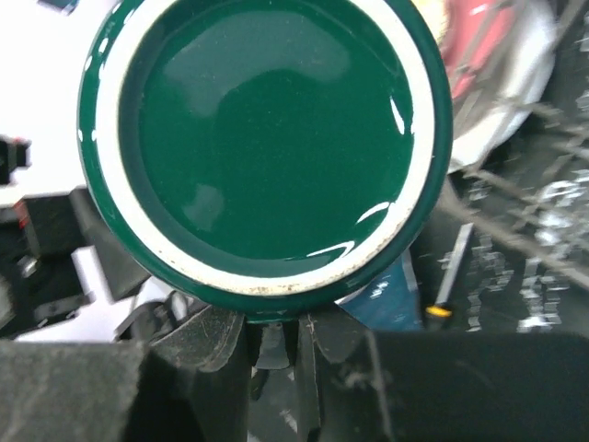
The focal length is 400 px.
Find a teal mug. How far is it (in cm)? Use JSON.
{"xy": [266, 105], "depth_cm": 10.1}
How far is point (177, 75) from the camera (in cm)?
9.9
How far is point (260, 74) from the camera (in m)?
0.100
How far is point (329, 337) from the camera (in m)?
0.082
